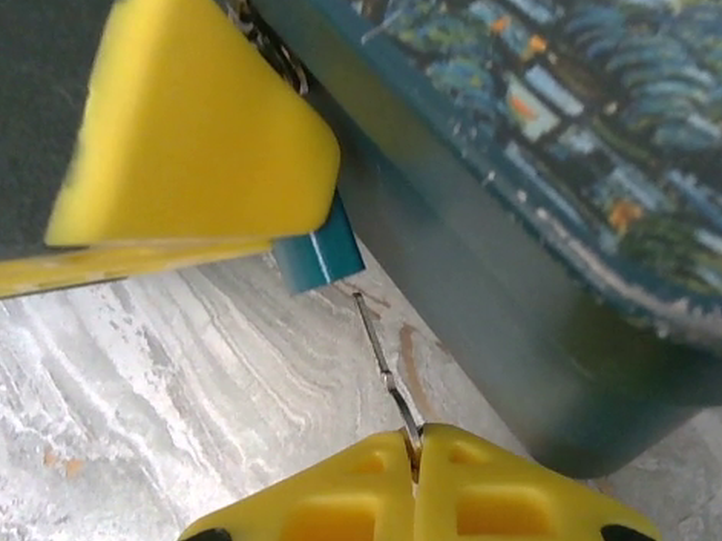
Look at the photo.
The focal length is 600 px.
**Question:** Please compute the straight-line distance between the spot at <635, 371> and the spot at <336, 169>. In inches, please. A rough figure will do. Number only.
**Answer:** 2

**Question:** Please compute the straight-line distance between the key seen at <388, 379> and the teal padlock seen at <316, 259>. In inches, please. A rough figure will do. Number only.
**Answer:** 2

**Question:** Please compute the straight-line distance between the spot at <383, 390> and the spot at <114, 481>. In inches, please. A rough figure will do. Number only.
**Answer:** 3

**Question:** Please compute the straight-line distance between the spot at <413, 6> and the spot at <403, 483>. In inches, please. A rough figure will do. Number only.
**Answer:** 2

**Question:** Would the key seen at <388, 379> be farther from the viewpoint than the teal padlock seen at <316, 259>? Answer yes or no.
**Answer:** Yes.

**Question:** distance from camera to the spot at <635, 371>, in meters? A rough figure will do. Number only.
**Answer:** 0.05

